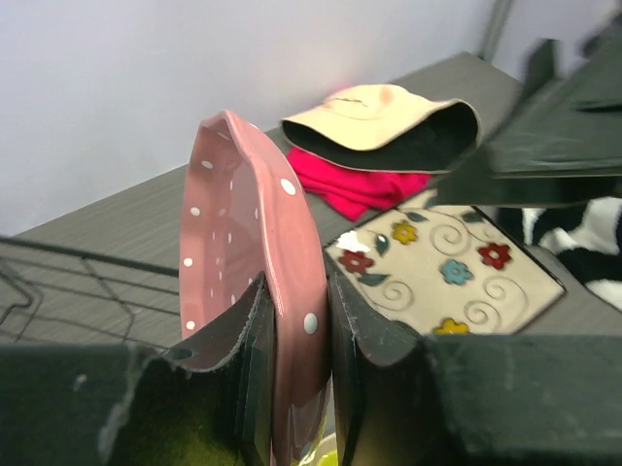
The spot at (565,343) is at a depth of 1.4 inches.
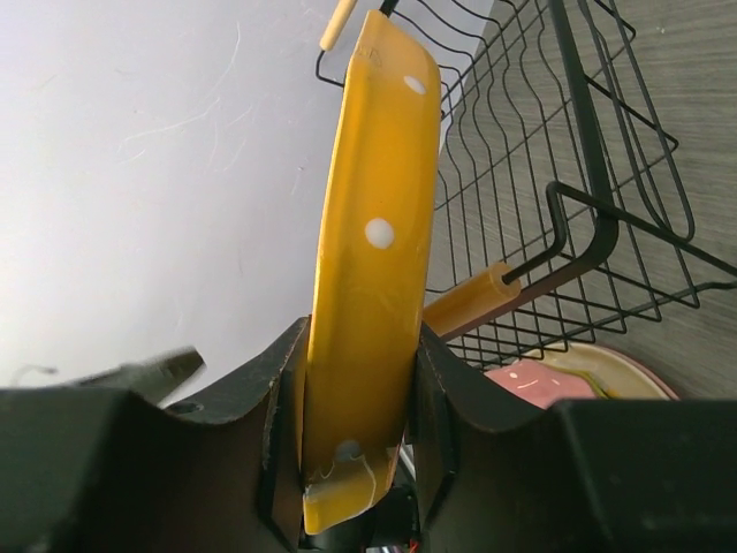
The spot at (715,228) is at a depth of 12.1 inches.
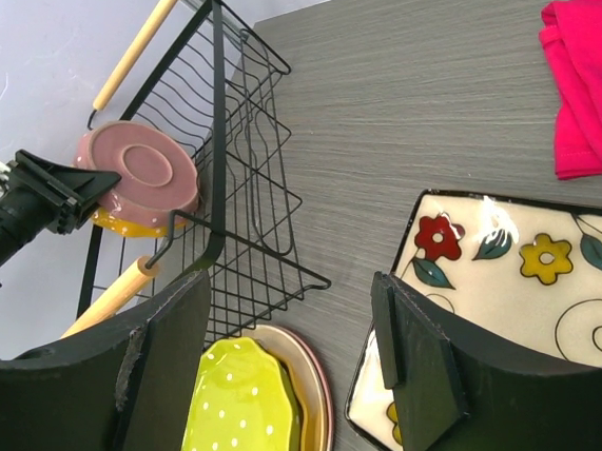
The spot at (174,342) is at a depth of 4.3 inches.
